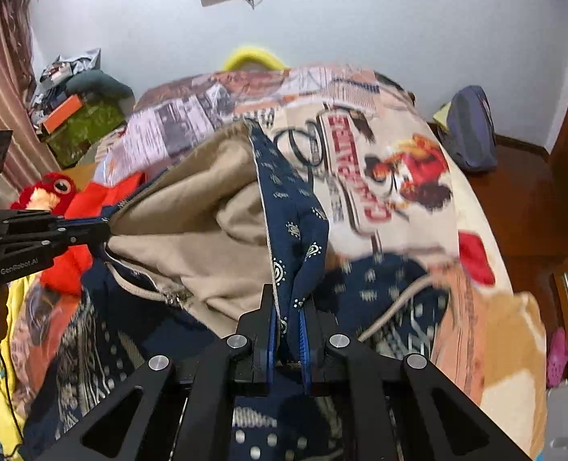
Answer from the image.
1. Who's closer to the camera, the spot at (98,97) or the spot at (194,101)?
the spot at (194,101)
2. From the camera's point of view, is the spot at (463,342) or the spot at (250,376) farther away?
the spot at (463,342)
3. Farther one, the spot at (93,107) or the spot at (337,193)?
the spot at (93,107)
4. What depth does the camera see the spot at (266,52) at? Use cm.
105.2 cm
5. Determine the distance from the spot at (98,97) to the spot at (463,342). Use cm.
189.9 cm
